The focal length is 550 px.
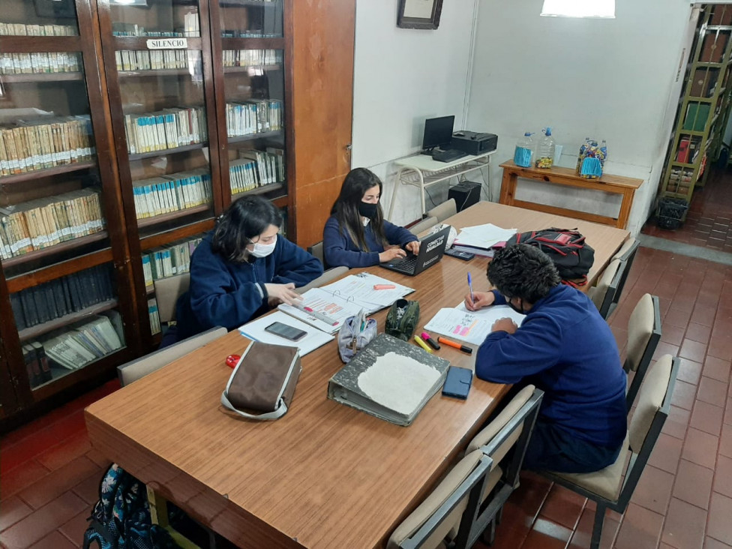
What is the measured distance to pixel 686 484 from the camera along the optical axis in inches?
95.0

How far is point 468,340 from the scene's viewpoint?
6.57 ft

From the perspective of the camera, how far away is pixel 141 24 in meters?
2.74

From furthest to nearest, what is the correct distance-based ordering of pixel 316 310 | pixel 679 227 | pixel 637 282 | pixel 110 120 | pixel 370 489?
pixel 679 227 > pixel 637 282 > pixel 110 120 > pixel 316 310 > pixel 370 489

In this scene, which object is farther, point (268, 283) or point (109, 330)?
point (109, 330)

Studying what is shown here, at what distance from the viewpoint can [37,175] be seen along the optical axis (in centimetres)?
247

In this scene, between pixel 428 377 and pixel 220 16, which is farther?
pixel 220 16

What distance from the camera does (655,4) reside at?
4.68 metres

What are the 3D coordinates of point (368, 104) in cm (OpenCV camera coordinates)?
(2, -139, 447)

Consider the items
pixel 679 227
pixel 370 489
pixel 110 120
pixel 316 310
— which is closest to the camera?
pixel 370 489

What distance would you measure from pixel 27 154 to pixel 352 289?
1559 mm

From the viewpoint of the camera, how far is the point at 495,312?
7.36ft

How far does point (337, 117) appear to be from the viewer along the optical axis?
414cm

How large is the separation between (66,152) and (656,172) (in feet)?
17.4

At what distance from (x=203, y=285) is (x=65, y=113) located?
3.84 feet

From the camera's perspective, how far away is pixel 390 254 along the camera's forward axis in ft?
8.84

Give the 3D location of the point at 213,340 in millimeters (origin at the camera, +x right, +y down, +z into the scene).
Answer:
(-549, 236, 1974)

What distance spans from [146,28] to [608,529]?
10.2 ft

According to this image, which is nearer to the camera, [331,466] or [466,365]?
[331,466]

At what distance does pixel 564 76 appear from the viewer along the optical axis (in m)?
5.28

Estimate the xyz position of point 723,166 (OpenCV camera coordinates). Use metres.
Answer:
(5.43, -1.65, 8.34)

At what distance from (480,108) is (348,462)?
16.8ft

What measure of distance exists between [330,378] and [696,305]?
11.5ft
